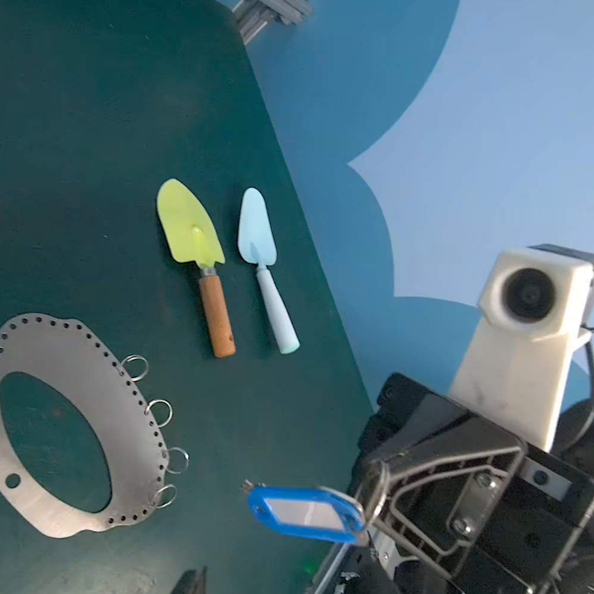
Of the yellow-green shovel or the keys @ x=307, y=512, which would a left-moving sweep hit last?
the yellow-green shovel
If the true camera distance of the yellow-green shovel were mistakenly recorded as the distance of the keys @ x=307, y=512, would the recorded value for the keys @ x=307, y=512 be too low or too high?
too high
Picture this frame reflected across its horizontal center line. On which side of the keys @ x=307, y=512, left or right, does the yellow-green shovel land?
left
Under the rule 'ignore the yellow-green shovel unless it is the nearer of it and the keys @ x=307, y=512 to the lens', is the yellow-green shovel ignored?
yes
